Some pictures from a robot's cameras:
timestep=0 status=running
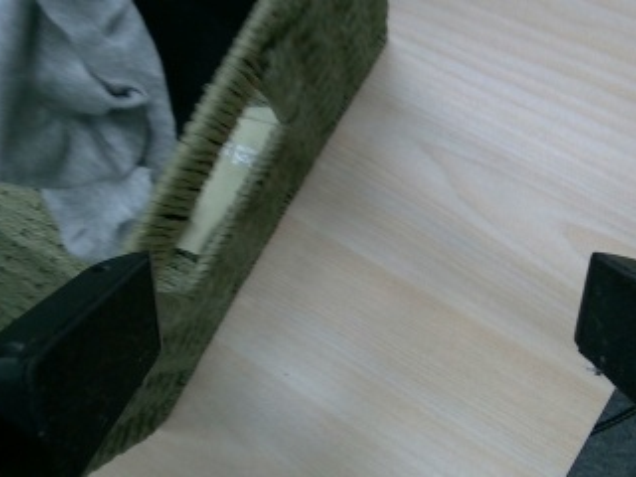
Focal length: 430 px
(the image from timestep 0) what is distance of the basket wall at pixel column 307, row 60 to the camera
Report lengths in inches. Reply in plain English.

The basket wall at pixel column 307, row 60 appears at a camera distance of 6.4 inches.

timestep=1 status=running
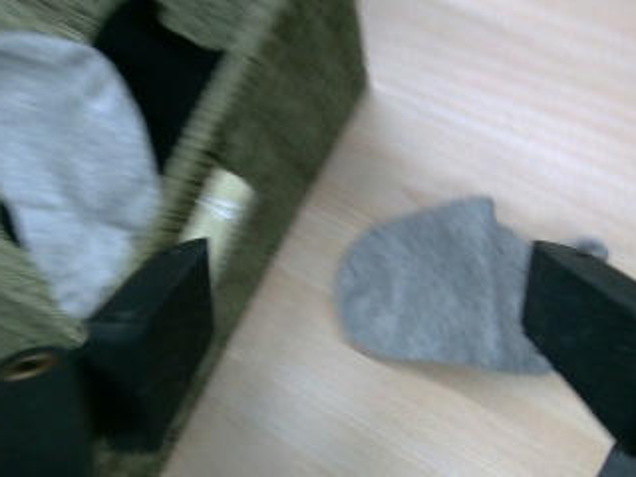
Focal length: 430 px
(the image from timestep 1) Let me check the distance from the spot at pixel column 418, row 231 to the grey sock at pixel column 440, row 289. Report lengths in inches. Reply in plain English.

A straight line from the spot at pixel column 418, row 231 to the grey sock at pixel column 440, row 289 would be 1.2 inches long.

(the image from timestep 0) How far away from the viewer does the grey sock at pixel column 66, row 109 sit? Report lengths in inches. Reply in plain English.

The z-distance from the camera to the grey sock at pixel column 66, row 109 is 7.4 inches.

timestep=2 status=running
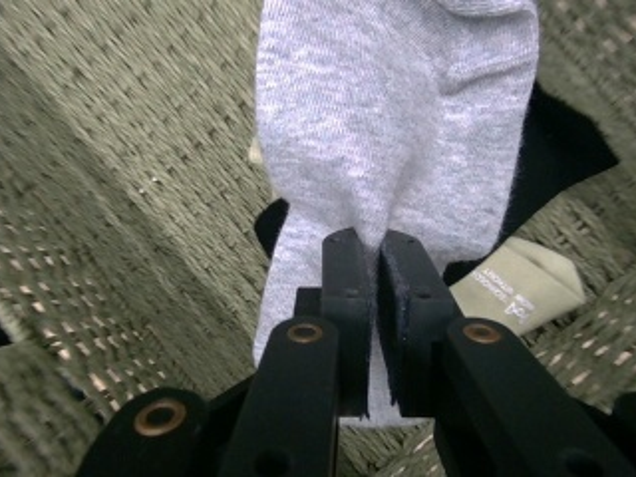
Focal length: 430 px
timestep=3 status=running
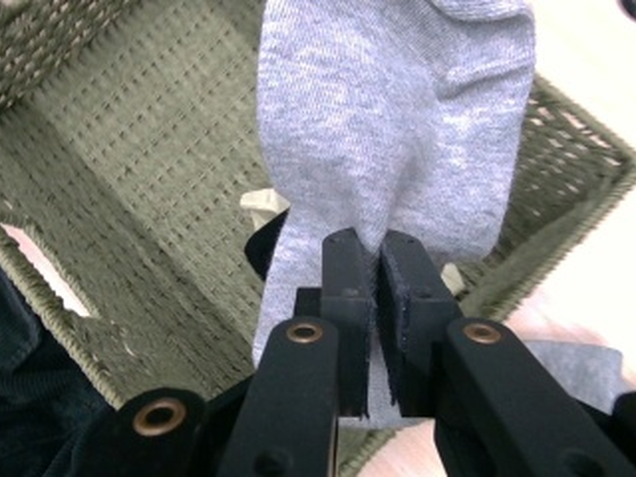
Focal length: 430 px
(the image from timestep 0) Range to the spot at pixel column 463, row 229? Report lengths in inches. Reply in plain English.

Looking through the camera, the spot at pixel column 463, row 229 is about 8.9 inches away.

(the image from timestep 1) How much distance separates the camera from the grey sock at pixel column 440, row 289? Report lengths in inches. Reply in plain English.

The camera sees the grey sock at pixel column 440, row 289 at a depth of 8.5 inches.

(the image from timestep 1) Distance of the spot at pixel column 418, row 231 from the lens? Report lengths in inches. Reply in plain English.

The picture puts the spot at pixel column 418, row 231 at a depth of 8.6 inches.

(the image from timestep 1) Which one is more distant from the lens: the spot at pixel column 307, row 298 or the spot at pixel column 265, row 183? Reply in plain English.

For the spot at pixel column 307, row 298 versus the spot at pixel column 265, row 183, the deeper object is the spot at pixel column 307, row 298.

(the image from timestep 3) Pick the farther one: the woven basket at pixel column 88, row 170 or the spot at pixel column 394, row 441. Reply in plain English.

Between the woven basket at pixel column 88, row 170 and the spot at pixel column 394, row 441, the object deeper in the scene is the woven basket at pixel column 88, row 170.

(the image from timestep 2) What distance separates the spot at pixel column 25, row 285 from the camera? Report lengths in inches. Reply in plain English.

Seen from the camera, the spot at pixel column 25, row 285 lies at a depth of 7.1 inches.

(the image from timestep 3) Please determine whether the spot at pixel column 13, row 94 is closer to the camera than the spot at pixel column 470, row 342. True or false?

false

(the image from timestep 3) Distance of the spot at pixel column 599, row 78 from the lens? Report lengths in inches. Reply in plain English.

The scene depth at the spot at pixel column 599, row 78 is 13.1 inches.

